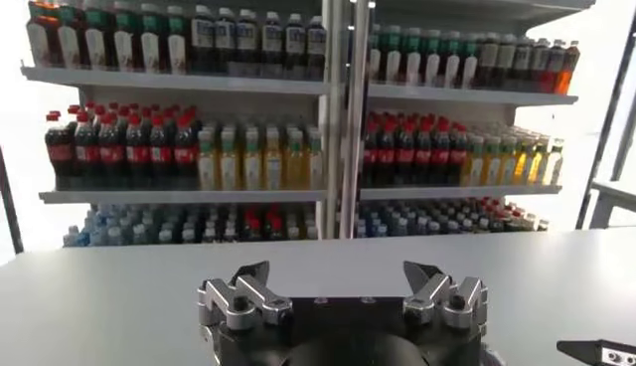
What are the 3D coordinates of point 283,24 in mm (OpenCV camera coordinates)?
(-113, -540, 1078)

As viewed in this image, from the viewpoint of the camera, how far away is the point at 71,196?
100.2 centimetres

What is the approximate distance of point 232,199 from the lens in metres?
1.079

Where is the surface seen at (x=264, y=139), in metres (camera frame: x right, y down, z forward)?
(-0.181, -0.165, 1.116)

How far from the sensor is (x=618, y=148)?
2058 mm

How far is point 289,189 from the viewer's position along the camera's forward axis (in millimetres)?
1125

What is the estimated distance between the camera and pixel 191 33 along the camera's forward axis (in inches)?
38.89

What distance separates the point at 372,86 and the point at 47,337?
3.284 ft

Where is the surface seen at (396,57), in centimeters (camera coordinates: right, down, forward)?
(26.4, -44.3, 110.7)

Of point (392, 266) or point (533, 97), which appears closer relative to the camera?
point (392, 266)

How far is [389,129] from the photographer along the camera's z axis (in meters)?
1.160

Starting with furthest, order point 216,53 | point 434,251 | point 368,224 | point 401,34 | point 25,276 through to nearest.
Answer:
point 368,224, point 401,34, point 216,53, point 434,251, point 25,276

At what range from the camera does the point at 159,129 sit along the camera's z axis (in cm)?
101.2

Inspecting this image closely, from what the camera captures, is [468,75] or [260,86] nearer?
[260,86]

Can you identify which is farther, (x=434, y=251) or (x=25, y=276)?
(x=434, y=251)

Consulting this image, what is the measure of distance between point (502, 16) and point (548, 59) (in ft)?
0.972

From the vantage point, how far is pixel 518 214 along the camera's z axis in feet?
4.331

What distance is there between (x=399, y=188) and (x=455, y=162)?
9.57 inches

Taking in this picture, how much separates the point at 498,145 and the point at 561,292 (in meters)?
0.858

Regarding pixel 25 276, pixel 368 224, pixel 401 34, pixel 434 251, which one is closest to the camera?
pixel 25 276

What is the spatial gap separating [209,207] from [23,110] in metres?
0.914

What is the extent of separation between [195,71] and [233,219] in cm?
52.3

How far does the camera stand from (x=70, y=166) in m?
0.994
